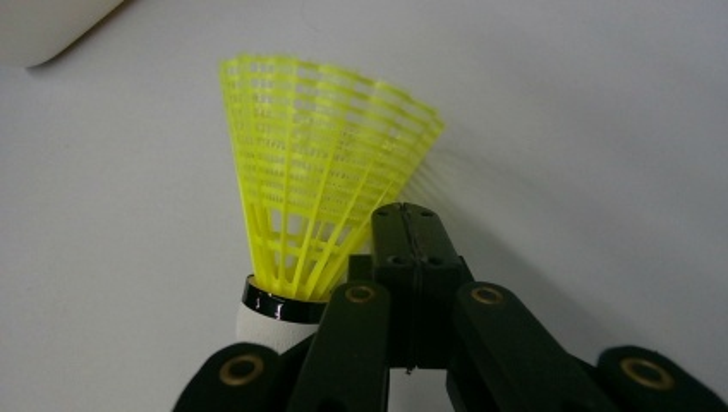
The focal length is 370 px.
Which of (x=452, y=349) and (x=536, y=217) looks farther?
(x=536, y=217)

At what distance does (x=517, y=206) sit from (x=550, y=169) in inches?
0.64

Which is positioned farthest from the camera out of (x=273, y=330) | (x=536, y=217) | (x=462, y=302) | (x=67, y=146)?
(x=67, y=146)

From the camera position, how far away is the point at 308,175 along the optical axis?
9.0 centimetres

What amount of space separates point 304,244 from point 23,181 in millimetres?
196

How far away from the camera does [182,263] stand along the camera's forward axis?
0.472 ft

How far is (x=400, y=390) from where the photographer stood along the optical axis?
0.341 feet

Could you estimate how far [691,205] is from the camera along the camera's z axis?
99mm

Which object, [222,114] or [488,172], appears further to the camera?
[222,114]

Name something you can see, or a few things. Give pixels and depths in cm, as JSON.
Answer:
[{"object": "white rounded cork", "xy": [260, 320], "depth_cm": 8.9}, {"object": "neon-yellow plastic lattice skirt", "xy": [321, 163], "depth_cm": 9.0}]

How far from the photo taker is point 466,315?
0.06 metres

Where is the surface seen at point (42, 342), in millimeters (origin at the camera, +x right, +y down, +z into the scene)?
(-131, 56, 151)

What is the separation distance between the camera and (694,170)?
0.337ft

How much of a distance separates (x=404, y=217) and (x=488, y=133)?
0.05 m

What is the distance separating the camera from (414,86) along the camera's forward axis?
0.14 metres

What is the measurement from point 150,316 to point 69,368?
39mm

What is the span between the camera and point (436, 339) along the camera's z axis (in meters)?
0.07

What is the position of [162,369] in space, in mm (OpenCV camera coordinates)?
(-70, 58, 130)
